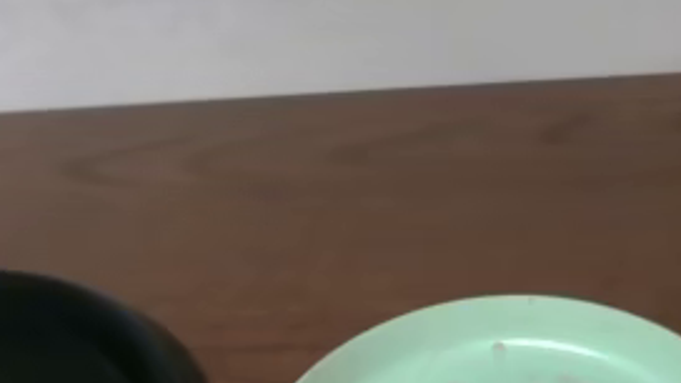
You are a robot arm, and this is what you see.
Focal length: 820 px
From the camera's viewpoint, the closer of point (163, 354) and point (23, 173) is point (163, 354).
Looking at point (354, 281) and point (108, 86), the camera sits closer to point (354, 281).
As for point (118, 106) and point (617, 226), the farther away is point (118, 106).
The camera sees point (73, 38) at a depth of 656 mm.
